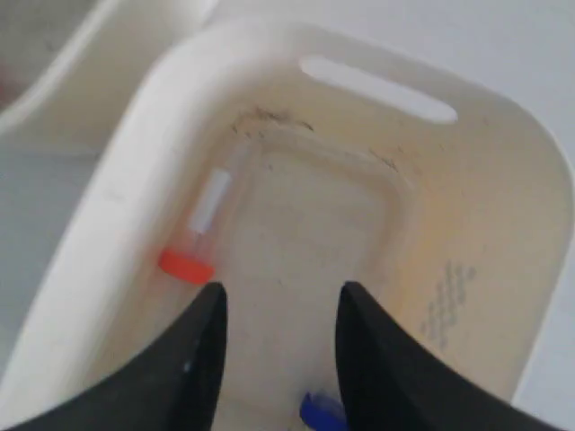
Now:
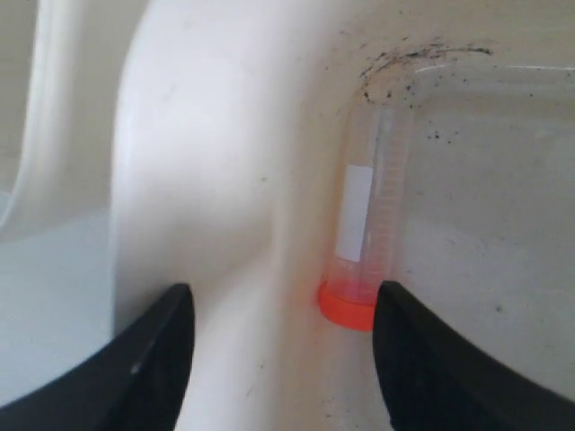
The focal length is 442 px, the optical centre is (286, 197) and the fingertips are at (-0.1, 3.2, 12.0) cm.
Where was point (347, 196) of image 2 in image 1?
[207, 186]
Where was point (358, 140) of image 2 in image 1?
[223, 154]
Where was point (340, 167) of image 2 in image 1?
[206, 168]
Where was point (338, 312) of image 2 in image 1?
[179, 266]
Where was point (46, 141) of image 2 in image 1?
out of view
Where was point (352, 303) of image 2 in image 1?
[192, 260]
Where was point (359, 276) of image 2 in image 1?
[199, 245]
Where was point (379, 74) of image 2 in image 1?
[247, 119]
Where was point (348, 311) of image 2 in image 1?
[187, 265]
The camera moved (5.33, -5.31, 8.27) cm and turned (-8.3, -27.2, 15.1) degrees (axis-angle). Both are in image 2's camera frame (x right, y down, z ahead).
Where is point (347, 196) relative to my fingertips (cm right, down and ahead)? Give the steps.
In image 1: (207, 186)
Lens distortion: small
Without the rotation = (207, 186) rotated by (8.3, 27.2, -15.1) degrees = (411, 113)
Shift in y = 113 − 196 = -83 px
Pixels from centre = 113 − 197 = -84 px
Depth = (focal length × move down − pixels from centre × move ahead) ÷ shift = (442 × (-5.31) − (-84) × 8.27) ÷ (-83) = (-2347.02 − (-694.68)) ÷ (-83) = -1652.34 ÷ (-83) = 19.9 cm
Right of the camera = (x − centre x) × depth ÷ focal length = (347 − 286) × 19.9 ÷ 442 = 2.7 cm
Down from the camera = (y − centre y) × depth ÷ focal length = (196 − 197) × 19.9 ÷ 442 = 0.0 cm
From the fingertips = (right, down, depth) − fingertips = (2.7, 0.0, 19.9) − (-0.1, 3.2, 12.0) = (2.8, -3.2, 7.9) cm
Is that point where the fingertips would close? no
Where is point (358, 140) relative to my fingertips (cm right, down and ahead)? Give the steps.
In image 1: (223, 154)
Lens distortion: small
Without the rotation = (223, 154) rotated by (8.3, 27.2, -15.1) degrees = (419, 74)
Shift in y = 74 − 140 = -66 px
Pixels from centre = 74 − 197 = -123 px
Depth = (focal length × move down − pixels from centre × move ahead) ÷ shift = (442 × (-5.31) − (-123) × 8.27) ÷ (-66) = (-2347.02 − (-1017.21)) ÷ (-66) = -1329.81 ÷ (-66) = 20.1 cm
Right of the camera = (x − centre x) × depth ÷ focal length = (358 − 286) × 20.1 ÷ 442 = 3.3 cm
Down from the camera = (y − centre y) × depth ÷ focal length = (140 − 197) × 20.1 ÷ 442 = -2.6 cm
From the fingertips = (right, down, depth) − fingertips = (3.3, -2.6, 20.1) − (-0.1, 3.2, 12.0) = (3.4, -5.8, 8.1) cm
Is that point where the fingertips would close? no
